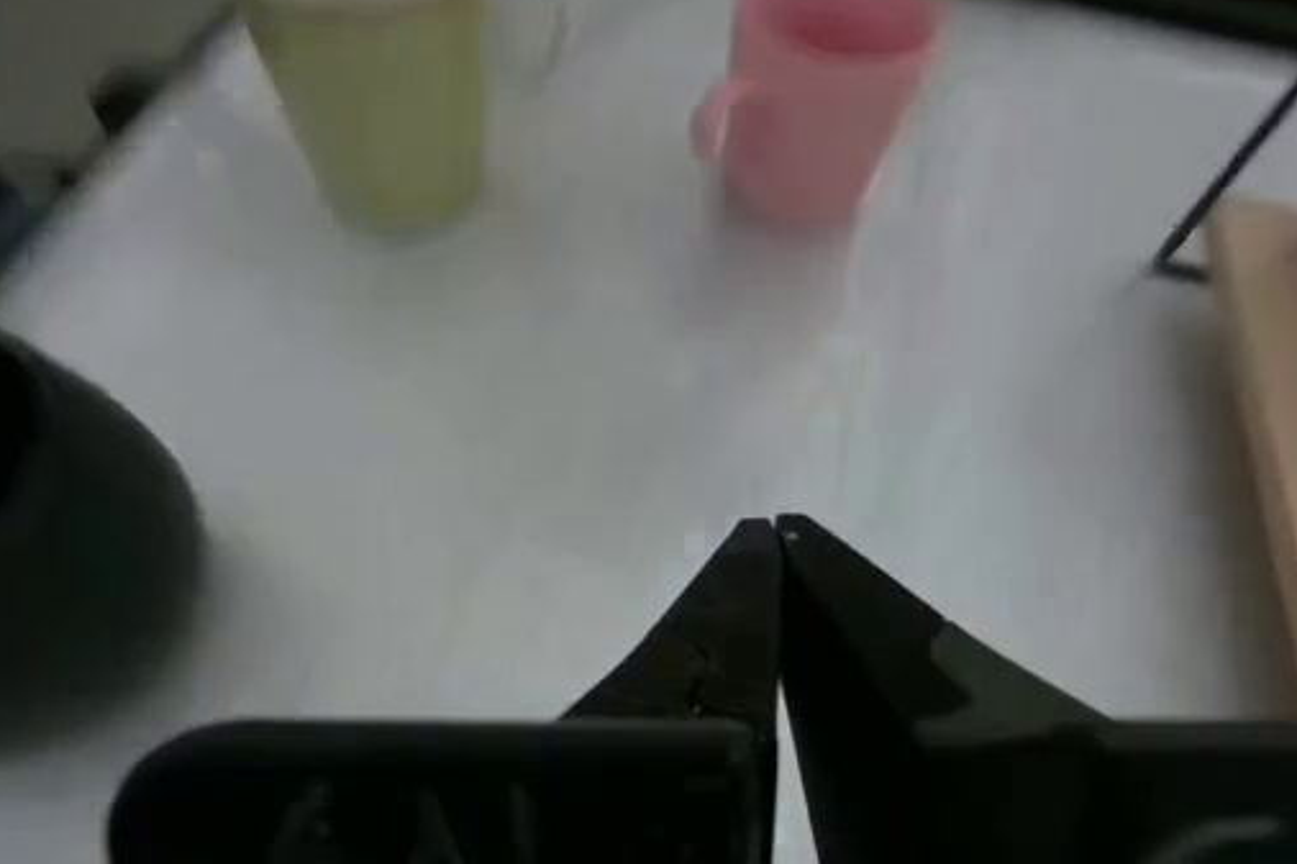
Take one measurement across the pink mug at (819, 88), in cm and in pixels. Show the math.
Actual span ≈ 7.8 cm
Edges: (731, 59), (903, 117)
Span in pixels = √((903 - 731)² + (117 - 59)²) = 182 px
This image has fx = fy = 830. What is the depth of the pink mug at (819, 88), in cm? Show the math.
Depth = focal length · actual span / span in pixels = 830 · 7.8 / 182 = 35.6 cm
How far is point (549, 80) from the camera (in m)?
0.450
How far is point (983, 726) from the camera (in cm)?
5.6
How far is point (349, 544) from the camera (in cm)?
29.8
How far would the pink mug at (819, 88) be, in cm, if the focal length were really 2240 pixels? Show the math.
Depth = focal length · actual span / span in pixels = 2240 · 7.8 / 182 = 96.0 cm
